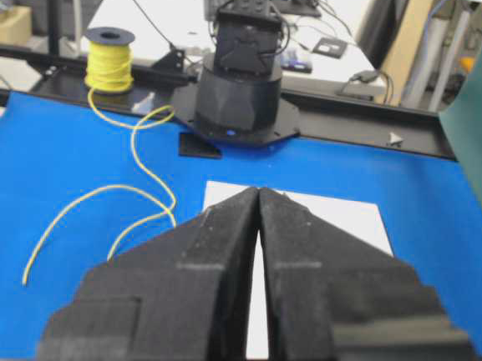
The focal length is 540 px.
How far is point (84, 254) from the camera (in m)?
0.542
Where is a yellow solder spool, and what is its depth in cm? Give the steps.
Location: (109, 57)
Edges: (109, 27), (109, 94)
Size in the image = 94 - 27 = 67 px
Actual size ≈ 11.2 cm
Distance = focal length · actual size / size in the image = 540 · 11.2 / 67 = 90.3 cm
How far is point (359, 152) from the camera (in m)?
0.842
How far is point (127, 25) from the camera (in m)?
1.205
